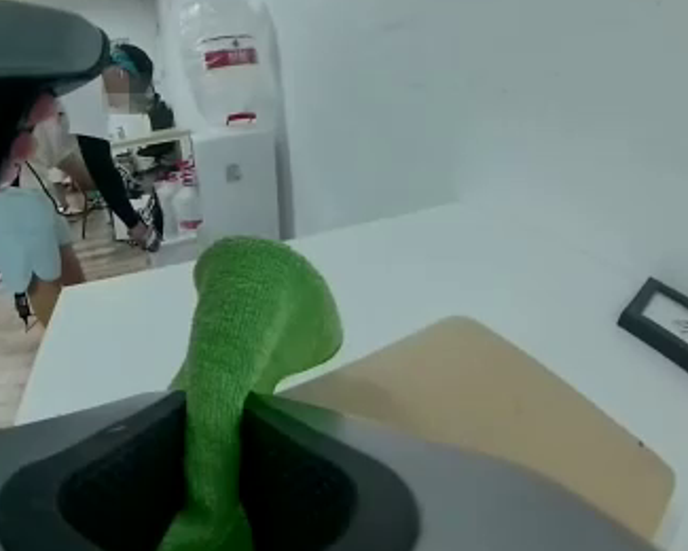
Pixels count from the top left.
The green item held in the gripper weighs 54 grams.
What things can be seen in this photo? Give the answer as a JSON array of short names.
["green cloth", "gripper jaws", "tan board", "white table", "black-framed object", "water dispenser", "water bottle", "person wearing a cap", "white wall"]
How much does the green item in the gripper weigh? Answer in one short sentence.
The green item weighs 54 grams.
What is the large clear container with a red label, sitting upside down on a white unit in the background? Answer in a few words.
A water dispenser bottle
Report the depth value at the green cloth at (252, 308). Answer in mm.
The camera is 103 millimeters from the green cloth at (252, 308).
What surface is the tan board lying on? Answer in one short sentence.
The tan board is lying on a white tabletop.
